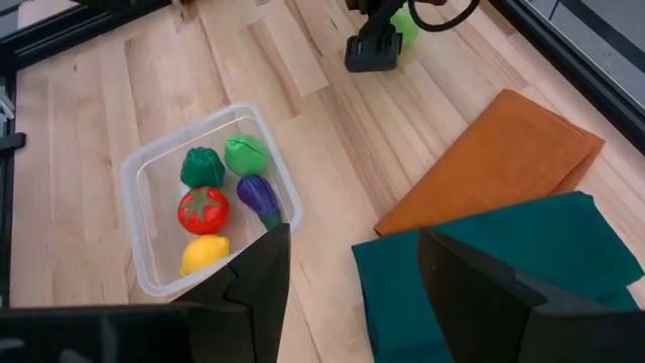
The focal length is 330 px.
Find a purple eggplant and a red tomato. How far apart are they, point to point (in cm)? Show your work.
Purple eggplant: pixel (256, 193), depth ≈ 35.7 cm
Red tomato: pixel (205, 208), depth ≈ 34.4 cm
Offset in the image plane ≈ 5.4 cm
Depth offset = 35.7 - 34.4 = 1.3 cm
Distance = sqrt(offset in the image plane^2 + depth offset^2) = sqrt(5.4^2 + 1.3^2) = 5.6 cm
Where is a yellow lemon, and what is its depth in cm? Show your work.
Location: (207, 250)
Edge pixels: (183, 260), (227, 239)
Size in the image = sqrt((227 - 183)^2 + (260 - 239)^2) = 49 px
Real size ≈ 4.8 cm
Depth = focal length * real size / size in the image = 330 * 4.8 / 49 = 32.3 cm
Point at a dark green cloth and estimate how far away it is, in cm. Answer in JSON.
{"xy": [549, 235], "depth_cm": 30.5}
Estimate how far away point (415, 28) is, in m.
0.430
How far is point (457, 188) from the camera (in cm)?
34.8
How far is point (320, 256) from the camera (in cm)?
35.4
